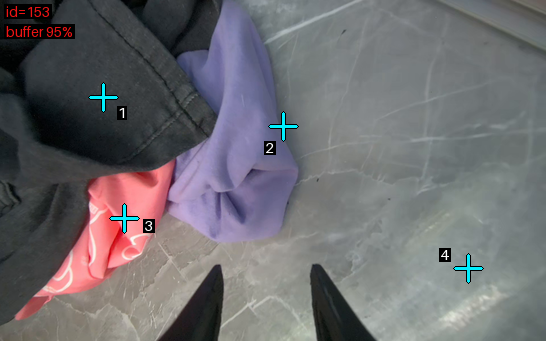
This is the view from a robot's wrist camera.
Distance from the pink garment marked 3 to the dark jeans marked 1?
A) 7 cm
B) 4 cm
A
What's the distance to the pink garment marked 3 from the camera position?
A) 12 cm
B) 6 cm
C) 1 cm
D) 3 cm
A
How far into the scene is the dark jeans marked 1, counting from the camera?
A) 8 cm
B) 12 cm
B
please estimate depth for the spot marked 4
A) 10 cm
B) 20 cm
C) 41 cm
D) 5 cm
A
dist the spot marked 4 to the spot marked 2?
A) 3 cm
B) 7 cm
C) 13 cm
C
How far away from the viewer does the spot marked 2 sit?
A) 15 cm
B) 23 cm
A
